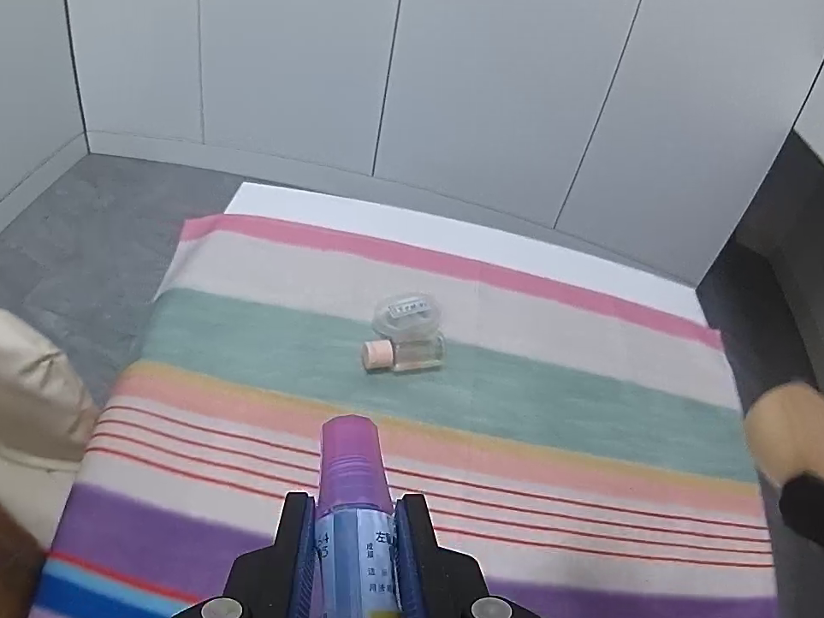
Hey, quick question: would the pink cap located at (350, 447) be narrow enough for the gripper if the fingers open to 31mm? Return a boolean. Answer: True
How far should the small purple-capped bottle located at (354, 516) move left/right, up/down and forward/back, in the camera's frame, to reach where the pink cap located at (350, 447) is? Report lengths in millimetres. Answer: Left: 1mm, up: 12mm, forward: 19mm
